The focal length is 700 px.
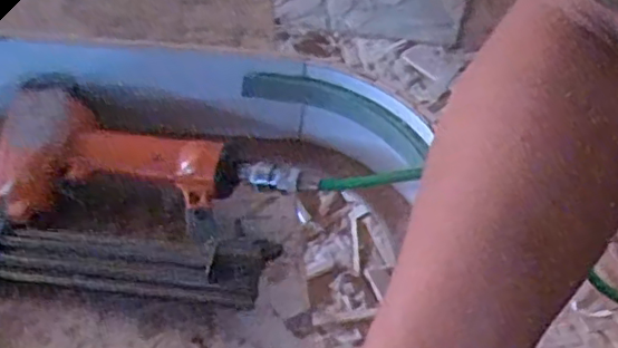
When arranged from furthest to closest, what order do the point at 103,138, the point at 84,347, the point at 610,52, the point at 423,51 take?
the point at 423,51 > the point at 103,138 > the point at 84,347 > the point at 610,52

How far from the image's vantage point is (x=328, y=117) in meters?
0.59

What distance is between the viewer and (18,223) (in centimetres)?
53.2

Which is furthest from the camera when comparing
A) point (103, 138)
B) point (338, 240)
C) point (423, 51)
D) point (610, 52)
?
point (423, 51)

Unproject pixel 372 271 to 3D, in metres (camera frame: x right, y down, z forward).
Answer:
(0.132, 0.204, 1.477)

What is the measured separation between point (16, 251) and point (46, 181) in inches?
2.31

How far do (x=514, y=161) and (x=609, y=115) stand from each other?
0.05 metres

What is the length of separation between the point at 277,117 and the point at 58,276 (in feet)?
0.73

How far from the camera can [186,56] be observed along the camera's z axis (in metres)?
0.57

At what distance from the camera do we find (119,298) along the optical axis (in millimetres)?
502

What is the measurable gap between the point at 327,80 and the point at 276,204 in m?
0.11

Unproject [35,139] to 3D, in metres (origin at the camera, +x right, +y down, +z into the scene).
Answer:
(-0.212, -0.026, 0.543)

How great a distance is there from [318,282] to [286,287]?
0.86 metres

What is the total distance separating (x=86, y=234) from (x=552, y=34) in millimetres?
363

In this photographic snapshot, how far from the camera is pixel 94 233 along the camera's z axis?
20.49 inches

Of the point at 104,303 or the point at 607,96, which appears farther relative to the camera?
the point at 104,303

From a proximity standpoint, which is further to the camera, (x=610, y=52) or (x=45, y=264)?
(x=45, y=264)

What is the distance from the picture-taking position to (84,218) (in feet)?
1.73

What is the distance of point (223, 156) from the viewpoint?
542 mm

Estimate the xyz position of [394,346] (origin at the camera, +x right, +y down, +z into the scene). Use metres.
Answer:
(0.035, 0.070, 0.289)

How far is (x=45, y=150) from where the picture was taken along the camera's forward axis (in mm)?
543

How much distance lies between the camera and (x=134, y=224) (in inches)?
20.41

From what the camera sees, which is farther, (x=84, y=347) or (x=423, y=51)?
(x=423, y=51)
